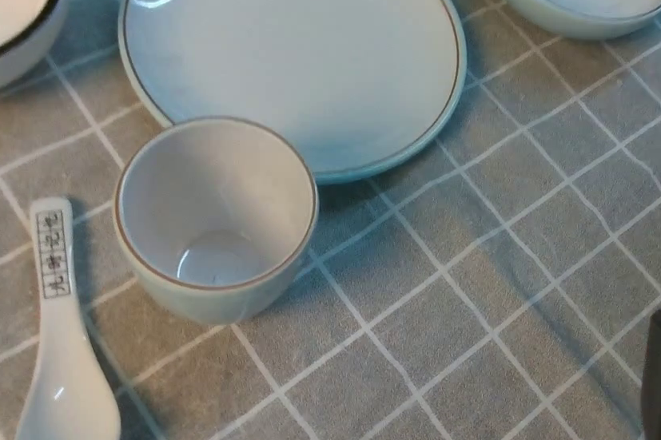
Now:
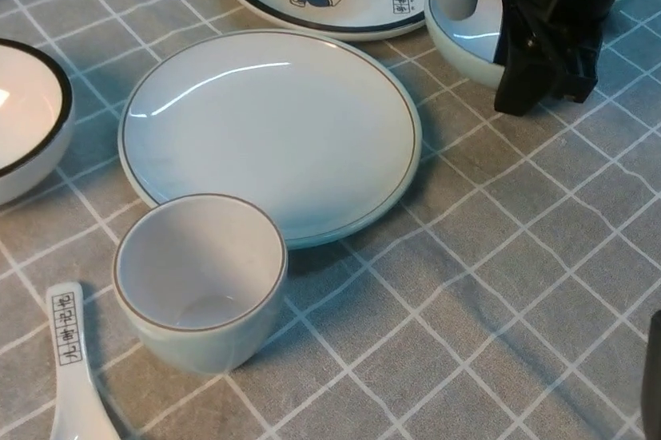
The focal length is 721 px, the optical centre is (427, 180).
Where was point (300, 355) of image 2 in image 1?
[315, 307]
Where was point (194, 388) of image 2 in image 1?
[196, 335]
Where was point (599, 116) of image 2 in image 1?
[658, 56]
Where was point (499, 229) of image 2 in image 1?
[541, 180]
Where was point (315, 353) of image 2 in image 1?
[331, 306]
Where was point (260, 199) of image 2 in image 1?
[282, 123]
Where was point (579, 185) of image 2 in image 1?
[630, 136]
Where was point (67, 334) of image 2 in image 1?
[53, 262]
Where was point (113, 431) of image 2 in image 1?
[104, 381]
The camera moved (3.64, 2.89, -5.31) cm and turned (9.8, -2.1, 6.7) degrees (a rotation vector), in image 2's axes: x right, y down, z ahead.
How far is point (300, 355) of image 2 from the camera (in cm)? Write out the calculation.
In image 1: (315, 307)
Lens distortion: small
Without the rotation = (315, 307) rotated by (-9.8, 2.1, -6.7) degrees = (361, 450)
Parallax in y = 450 - 355 = 95 px
Pixels from centre = 450 - 180 = 270 px
Depth = (focal length × move down - pixels from centre × move ahead) / parallax = (721 × 2.89 - 270 × (-5.31)) / 95 = (2083.69 - (-1433.7)) / 95 = 3517.39 / 95 = 37.0 cm
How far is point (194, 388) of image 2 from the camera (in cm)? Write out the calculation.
In image 1: (196, 335)
Lens distortion: small
Without the rotation = (196, 335) rotated by (-9.8, 2.1, -6.7) degrees = (240, 494)
Parallax in y = 494 - 388 = 106 px
Pixels from centre = 494 - 180 = 314 px
Depth = (focal length × move down - pixels from centre × move ahead) / parallax = (721 × 2.89 - 314 × (-5.31)) / 106 = (2083.69 - (-1667.34)) / 106 = 3751.03 / 106 = 35.4 cm
